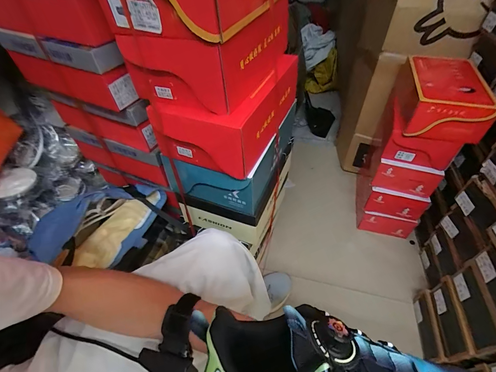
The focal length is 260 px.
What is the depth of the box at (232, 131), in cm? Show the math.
Edges: (150, 124), (297, 70)
Physical span ~ 32.6 cm
Span in the image = sqrt((297 - 150)**2 + (124 - 70)**2) = 157 px
Depth = focal length * physical span / span in the image = 260 * 32.6 / 157 = 54.0 cm
